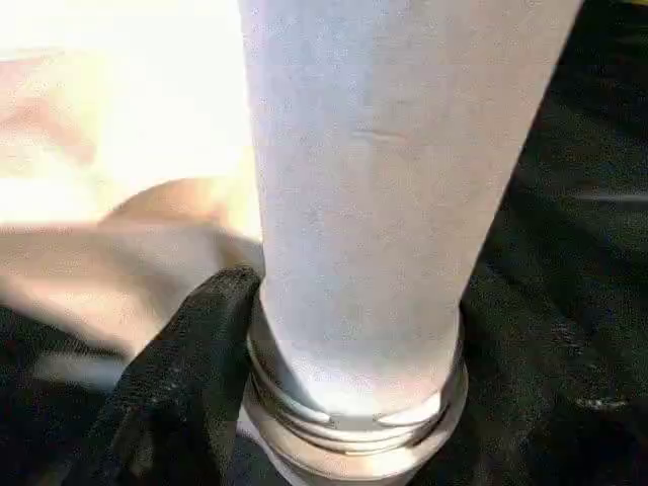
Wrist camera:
Determine whether the threaded collar seen at x=355, y=425 is positioned at a distance of less than 16 cm from the camera.
yes
How far is it from the threaded collar seen at x=355, y=425 over to the point at x=422, y=413? Use cm.
1.4 cm
How far does the point at x=422, y=413 lie from the point of view of this shot? Use cm.
8.3 cm
Give me the depth of the point at x=334, y=453. Use cm.
8.7 cm
